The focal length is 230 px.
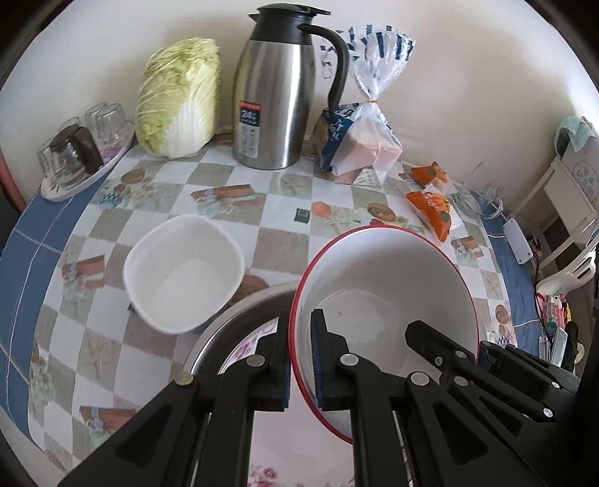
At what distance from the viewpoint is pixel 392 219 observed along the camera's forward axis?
35.0 cm

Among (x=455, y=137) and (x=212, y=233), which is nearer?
(x=212, y=233)

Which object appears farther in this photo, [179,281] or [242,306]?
[179,281]

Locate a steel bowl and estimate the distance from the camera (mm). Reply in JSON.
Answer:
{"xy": [240, 318], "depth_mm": 177}

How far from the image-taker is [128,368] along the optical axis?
175 millimetres

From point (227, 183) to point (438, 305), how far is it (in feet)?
1.050

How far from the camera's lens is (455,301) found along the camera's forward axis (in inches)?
4.63

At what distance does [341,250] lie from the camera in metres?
0.122

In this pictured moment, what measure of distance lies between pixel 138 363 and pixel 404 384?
0.247 metres

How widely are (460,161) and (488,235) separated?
0.197m

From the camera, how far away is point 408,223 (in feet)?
1.159

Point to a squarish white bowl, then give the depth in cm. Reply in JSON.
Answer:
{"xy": [184, 274], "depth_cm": 24.4}

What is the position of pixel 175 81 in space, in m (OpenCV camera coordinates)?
(-0.165, -0.237, 0.206)

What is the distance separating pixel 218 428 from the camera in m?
0.047

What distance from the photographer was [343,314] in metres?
0.150

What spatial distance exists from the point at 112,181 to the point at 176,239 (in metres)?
0.249

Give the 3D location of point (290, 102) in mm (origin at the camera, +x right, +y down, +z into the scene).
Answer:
(-12, -221, 275)

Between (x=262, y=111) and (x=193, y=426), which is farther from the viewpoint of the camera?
(x=262, y=111)

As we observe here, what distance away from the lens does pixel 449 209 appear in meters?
0.338
